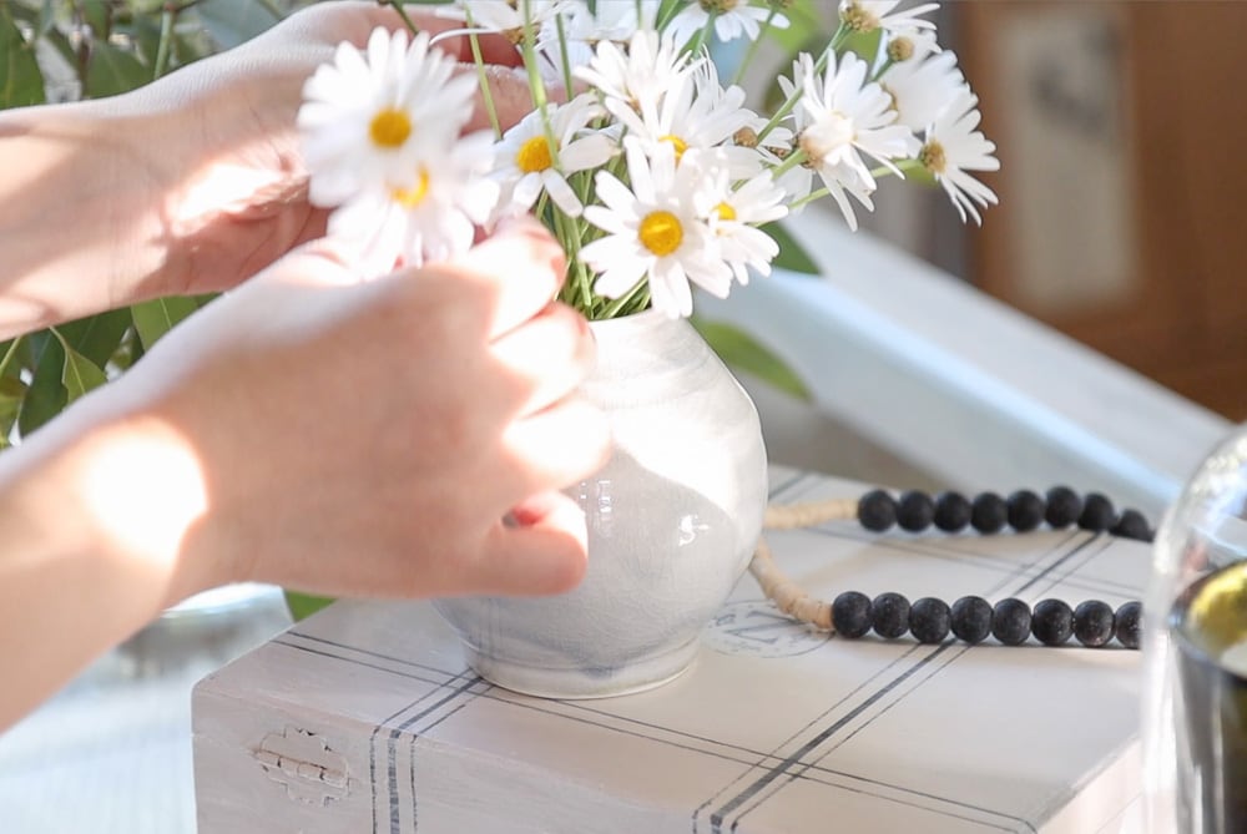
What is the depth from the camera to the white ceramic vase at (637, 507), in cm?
90.7
